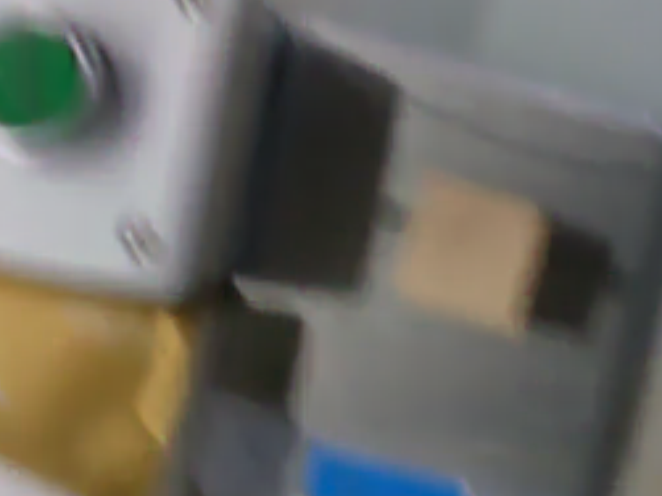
How far from the camera would you say the tiny tan cube @ <473, 257> is, in centimetres? Answer in JSON. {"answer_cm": 28.0}
How far from the camera would you say the scale @ <581, 360> is, in centimetres? Answer in JSON. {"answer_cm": 31.2}
How far from the camera would you say the point at <465, 259> is, in centimetres? Answer in JSON. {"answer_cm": 28.0}
How far from the camera would you say the point at <280, 122> is, in centimetres? Answer in JSON. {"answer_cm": 32.3}
